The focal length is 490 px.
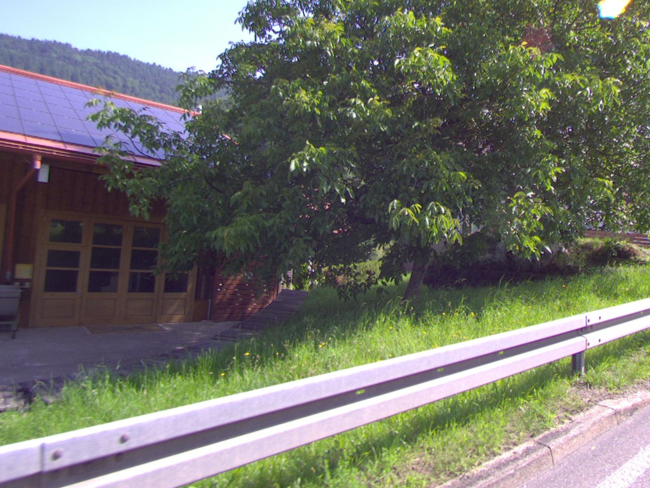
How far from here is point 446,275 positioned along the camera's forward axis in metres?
17.0

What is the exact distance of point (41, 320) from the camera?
16273mm

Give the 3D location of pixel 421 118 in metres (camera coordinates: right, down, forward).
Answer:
(1.59, -1.99, 7.91)

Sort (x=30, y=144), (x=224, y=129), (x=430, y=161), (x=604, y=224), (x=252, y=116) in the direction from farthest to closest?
(x=604, y=224) → (x=30, y=144) → (x=224, y=129) → (x=252, y=116) → (x=430, y=161)

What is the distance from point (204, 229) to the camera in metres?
10.2

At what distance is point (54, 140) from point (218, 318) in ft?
29.1

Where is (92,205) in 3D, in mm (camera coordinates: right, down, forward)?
(-7636, -1234, 16877)

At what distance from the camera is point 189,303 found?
19.0 metres

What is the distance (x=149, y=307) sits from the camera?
1813cm

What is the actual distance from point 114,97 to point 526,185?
23.2 feet

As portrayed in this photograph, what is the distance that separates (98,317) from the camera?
56.4 ft

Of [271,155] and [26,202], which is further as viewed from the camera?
[26,202]

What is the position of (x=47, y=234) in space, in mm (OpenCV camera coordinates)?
(-8662, -312, 16201)

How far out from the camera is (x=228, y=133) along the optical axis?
1061 cm

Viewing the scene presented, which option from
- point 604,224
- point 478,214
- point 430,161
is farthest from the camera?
point 604,224

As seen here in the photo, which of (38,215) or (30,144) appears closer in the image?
(30,144)

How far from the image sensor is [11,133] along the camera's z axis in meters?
12.5

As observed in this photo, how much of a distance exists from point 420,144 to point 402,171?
84 cm

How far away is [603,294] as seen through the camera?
8.30 metres

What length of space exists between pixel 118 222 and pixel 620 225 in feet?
50.7

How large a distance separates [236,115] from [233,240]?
3828mm

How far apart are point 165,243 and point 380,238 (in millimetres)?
5139

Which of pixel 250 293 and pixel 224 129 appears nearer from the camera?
pixel 224 129
